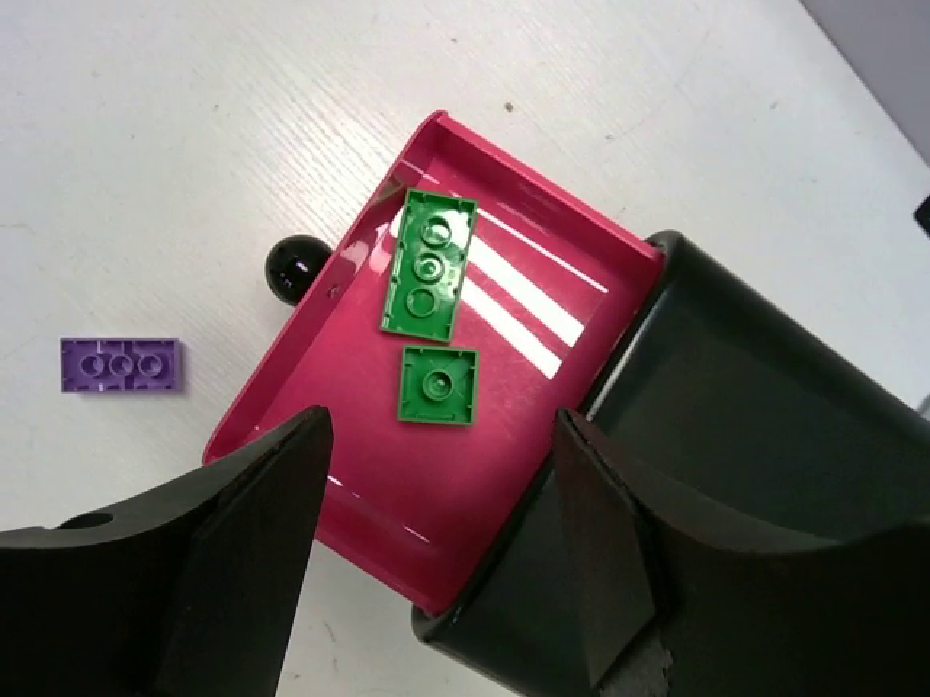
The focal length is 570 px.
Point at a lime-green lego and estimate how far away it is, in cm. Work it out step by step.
Position in the image: (438, 224)
Edges: (415, 336), (443, 197)
Apparent span = √((443 − 415)² + (336 − 197)²) = 142 px
Actual span ≈ 6.1 cm
Depth = focal length × actual span ÷ apparent span = 570 × 6.1 ÷ 142 = 24.5 cm
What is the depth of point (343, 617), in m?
0.380
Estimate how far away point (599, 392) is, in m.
0.210
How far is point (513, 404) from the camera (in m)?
0.250
